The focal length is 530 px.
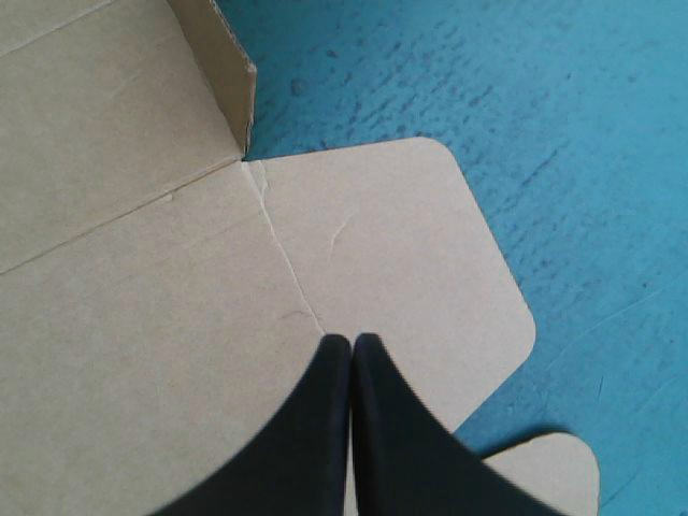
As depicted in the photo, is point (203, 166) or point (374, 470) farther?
point (203, 166)

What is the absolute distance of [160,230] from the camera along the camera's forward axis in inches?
10.55

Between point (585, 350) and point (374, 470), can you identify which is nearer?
point (374, 470)

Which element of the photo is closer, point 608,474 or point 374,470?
point 374,470

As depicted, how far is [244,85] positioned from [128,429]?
7.07 inches

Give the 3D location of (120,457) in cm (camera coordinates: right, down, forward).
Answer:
(-11.0, 11.1, 26.6)

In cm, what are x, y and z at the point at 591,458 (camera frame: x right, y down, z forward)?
(12.5, 11.3, 26.9)

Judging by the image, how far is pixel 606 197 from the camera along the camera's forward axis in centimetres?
27.1

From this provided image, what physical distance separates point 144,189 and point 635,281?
9.91 inches

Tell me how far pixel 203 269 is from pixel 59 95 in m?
0.11

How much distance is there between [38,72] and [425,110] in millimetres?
195

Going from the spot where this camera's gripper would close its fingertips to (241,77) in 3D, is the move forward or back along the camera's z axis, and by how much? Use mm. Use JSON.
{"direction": "forward", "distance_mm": 82}

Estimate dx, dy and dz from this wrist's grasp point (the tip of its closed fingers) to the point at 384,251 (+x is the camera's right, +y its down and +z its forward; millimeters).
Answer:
(20, -23, 147)

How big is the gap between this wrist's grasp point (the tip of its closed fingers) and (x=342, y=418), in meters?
0.04

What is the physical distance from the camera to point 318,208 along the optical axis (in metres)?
0.27

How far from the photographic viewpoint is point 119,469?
265 millimetres

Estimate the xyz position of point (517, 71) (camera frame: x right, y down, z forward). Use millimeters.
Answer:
(88, -82, 271)

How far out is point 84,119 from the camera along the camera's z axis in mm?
268

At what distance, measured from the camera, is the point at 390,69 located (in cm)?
27.0

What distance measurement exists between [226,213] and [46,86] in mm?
109

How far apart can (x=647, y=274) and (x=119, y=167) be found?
27.1 centimetres

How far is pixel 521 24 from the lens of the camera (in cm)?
27.1

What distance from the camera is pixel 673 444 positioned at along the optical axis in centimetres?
26.9

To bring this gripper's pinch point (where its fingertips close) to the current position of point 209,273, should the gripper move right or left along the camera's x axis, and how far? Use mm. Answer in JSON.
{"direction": "left", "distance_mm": 69}

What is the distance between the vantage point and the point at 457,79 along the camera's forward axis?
0.888 ft
